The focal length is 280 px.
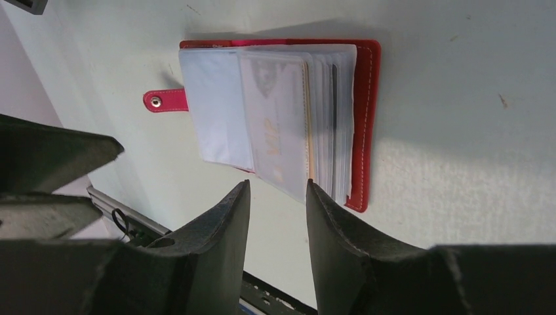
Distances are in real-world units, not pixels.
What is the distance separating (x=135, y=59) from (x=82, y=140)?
0.155m

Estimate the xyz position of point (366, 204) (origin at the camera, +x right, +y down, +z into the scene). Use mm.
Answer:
(55, 30, 179)

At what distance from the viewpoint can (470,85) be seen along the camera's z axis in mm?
122

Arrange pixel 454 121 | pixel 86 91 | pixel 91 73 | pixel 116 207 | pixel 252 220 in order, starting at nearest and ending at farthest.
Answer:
pixel 454 121
pixel 252 220
pixel 91 73
pixel 86 91
pixel 116 207

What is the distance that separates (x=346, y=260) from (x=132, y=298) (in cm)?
4.2

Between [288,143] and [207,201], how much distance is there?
0.180 meters

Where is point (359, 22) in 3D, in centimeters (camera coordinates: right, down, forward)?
(3.9, -6.7, 14.0)

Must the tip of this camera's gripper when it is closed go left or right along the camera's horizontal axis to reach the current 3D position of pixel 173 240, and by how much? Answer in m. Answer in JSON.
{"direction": "left", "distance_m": 0.027}

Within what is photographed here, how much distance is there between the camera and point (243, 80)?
18.4 cm

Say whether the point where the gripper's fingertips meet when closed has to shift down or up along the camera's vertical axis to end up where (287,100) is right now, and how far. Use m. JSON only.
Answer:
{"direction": "up", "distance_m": 0.049}

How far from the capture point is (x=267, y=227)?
0.268m

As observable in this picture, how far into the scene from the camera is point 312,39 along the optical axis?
0.520 ft

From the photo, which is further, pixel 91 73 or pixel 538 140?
pixel 91 73

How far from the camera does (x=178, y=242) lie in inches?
2.86

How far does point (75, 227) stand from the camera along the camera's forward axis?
13.5 centimetres

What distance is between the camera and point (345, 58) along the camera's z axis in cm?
13.8

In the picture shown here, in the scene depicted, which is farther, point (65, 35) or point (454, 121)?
point (65, 35)

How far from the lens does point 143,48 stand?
0.272 m

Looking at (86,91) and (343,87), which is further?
(86,91)

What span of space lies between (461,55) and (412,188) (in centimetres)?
7.3

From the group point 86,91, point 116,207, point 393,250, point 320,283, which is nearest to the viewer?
point 393,250

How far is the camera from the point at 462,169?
138 millimetres

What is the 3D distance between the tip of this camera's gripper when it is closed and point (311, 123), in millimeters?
41

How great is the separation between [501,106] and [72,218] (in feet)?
0.650

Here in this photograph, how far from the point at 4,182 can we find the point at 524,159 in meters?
0.275

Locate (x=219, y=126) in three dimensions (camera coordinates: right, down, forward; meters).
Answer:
(-0.049, -0.024, 0.225)

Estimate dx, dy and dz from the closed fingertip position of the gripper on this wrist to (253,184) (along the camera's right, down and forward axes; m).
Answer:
(-0.022, 0.007, 0.103)
